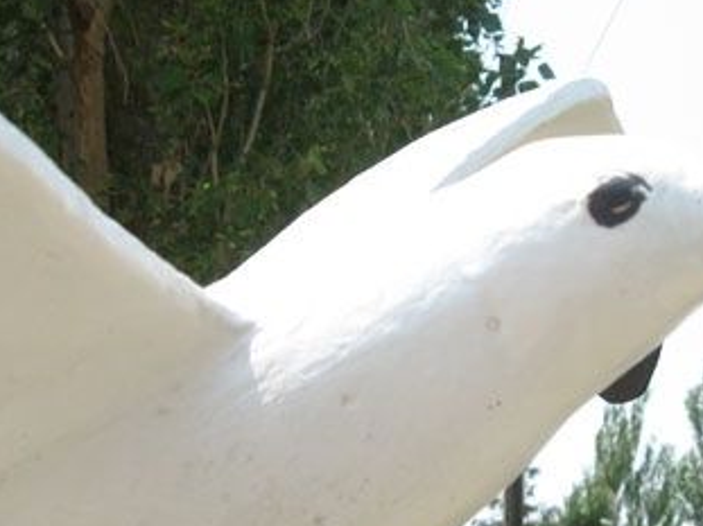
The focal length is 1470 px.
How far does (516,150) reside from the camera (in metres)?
2.36

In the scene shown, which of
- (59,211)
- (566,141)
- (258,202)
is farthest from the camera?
(258,202)

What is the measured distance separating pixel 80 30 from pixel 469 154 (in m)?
4.96

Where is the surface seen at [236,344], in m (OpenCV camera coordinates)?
(-0.16, 0.11, 2.03)

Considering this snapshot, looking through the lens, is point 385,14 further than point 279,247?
Yes

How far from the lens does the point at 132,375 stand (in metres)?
1.99

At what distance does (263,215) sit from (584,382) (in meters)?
4.57

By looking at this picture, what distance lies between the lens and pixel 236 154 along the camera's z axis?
7.23 metres

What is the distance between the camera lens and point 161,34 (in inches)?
284

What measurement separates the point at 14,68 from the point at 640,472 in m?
36.0

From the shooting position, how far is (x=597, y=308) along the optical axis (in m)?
1.99

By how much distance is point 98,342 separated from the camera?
75.7 inches

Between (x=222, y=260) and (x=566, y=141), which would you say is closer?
(x=566, y=141)

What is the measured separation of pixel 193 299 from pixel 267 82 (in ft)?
16.6

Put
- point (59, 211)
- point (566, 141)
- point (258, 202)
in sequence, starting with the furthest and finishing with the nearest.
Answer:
1. point (258, 202)
2. point (566, 141)
3. point (59, 211)

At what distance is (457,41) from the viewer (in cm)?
832

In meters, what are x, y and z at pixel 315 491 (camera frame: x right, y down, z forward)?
(-0.05, 0.30, 1.91)

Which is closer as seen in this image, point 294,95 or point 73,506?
point 73,506

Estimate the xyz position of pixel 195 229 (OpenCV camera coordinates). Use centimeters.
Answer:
(-72, -16, 686)

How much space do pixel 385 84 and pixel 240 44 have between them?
72 cm

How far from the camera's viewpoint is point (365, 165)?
7.33m

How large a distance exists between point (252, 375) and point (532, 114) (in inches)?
30.5

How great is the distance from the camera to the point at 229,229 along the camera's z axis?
6611 mm
